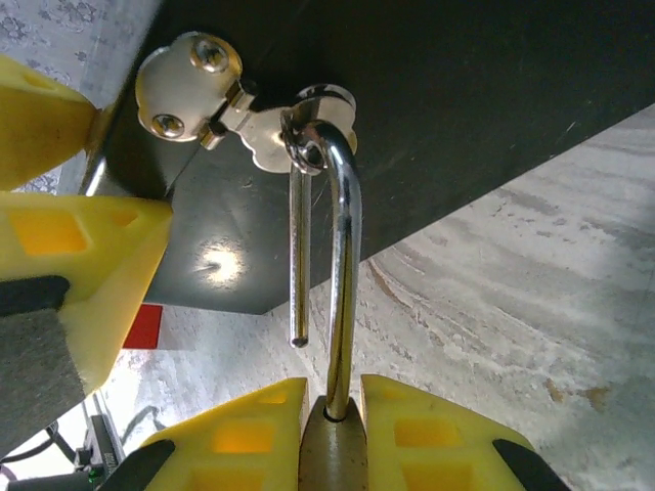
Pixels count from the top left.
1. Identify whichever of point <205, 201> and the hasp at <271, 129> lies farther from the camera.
Point <205, 201>.
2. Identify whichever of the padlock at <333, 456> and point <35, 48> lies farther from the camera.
Point <35, 48>.
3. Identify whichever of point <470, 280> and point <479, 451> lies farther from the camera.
Point <470, 280>.
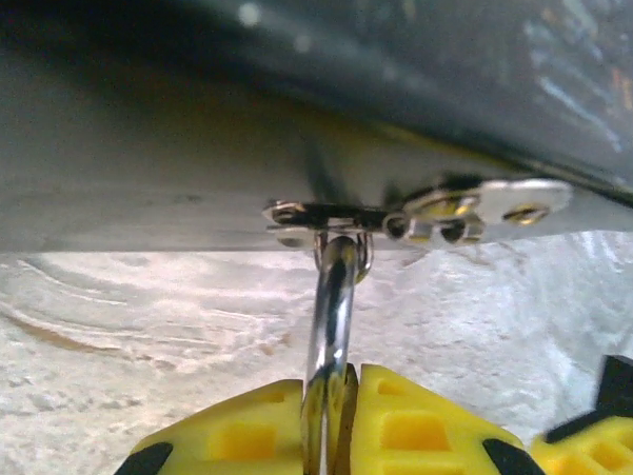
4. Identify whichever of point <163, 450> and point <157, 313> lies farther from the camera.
Point <157, 313>.
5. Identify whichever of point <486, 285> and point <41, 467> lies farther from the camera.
Point <486, 285>.
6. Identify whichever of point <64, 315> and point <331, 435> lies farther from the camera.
Point <64, 315>.
